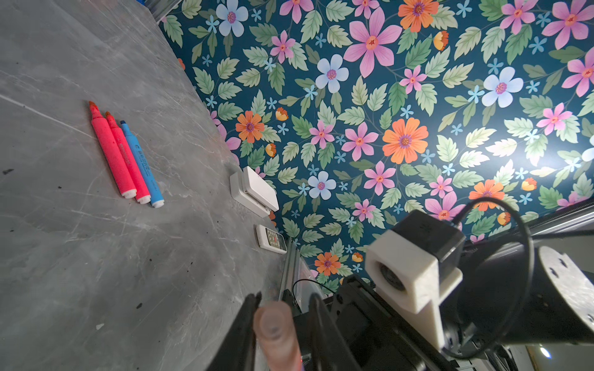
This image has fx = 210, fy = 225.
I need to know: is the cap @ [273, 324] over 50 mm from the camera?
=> yes
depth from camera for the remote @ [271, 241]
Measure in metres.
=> That's 0.529 m.
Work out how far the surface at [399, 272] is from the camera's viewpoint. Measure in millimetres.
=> Somewhere near 109 mm.
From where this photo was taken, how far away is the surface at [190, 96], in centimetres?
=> Roughly 50.9 cm.
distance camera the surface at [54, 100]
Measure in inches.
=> I'd estimate 9.0 in.
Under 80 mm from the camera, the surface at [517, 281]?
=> no
